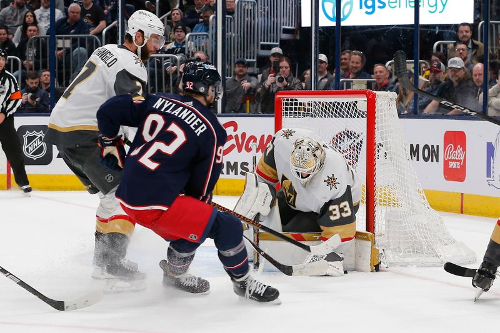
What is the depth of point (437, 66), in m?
14.398
